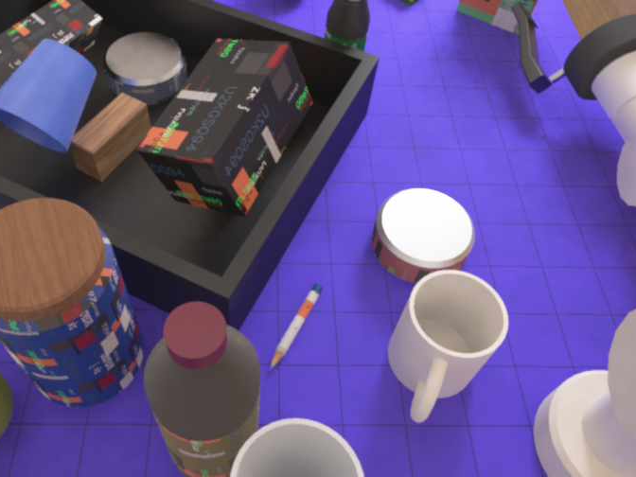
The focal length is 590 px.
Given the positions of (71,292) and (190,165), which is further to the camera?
(190,165)

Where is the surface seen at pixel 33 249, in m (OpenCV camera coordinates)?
(-0.164, 0.006, 0.329)

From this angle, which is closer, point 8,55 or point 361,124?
point 8,55

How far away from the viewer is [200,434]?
31.1 cm

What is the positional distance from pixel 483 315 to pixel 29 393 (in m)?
0.346

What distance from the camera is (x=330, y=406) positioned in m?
0.450

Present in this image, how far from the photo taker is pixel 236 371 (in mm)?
304

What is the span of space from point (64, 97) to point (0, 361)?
8.70 inches

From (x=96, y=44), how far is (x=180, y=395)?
507mm

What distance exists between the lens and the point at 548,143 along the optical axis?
25.04 inches

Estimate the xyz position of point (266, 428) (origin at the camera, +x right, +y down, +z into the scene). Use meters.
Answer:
(-0.029, 0.105, 0.323)

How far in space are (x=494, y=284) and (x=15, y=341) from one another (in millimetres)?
384

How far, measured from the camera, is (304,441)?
0.345 meters

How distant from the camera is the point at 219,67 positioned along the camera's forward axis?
47.2 centimetres

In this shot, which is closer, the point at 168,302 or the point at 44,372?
the point at 44,372

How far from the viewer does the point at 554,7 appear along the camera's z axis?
78.1 cm

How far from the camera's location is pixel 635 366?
35.0 centimetres
